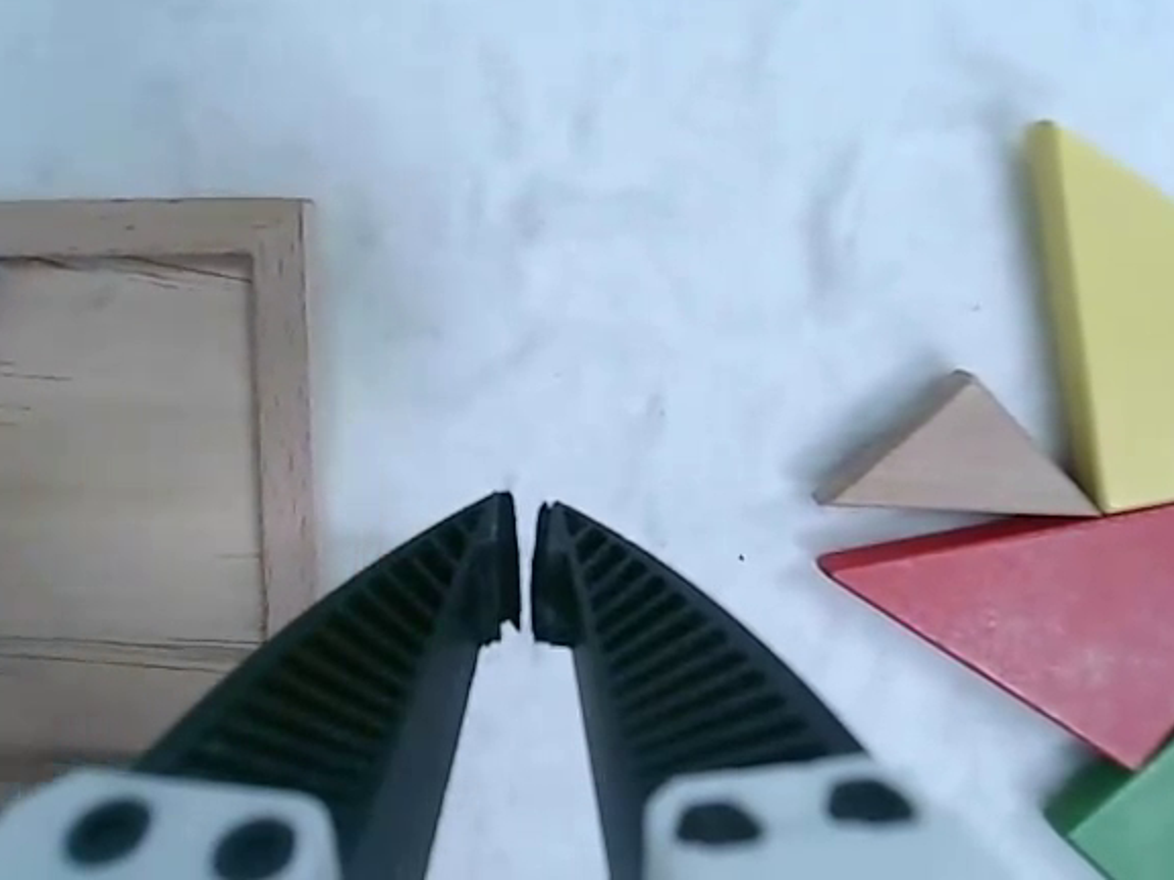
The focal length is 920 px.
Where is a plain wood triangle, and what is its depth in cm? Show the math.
Location: (961, 457)
Edges: (956, 510), (963, 372)
Span in pixels = sqrt((963 - 956)**2 + (510 - 372)**2) = 138 px
Actual span ~ 2.4 cm
Depth = focal length * actual span / span in pixels = 920 * 2.4 / 138 = 16.0 cm
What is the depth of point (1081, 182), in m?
0.149
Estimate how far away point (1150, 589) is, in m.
0.159
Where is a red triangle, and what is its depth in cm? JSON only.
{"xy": [1069, 614], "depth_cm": 16.0}
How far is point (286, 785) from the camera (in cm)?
8.1
